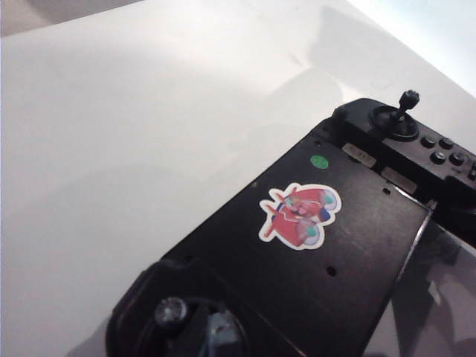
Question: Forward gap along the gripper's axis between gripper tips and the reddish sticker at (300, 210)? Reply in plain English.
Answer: The forward offset of the reddish sticker at (300, 210) from the gripper's fingertips along the gripper's axis is 7.0 cm.

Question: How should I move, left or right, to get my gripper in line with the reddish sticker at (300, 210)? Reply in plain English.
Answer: The reddish sticker at (300, 210) is positioned to the gripper's right.

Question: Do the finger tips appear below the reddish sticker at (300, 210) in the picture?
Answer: Yes.

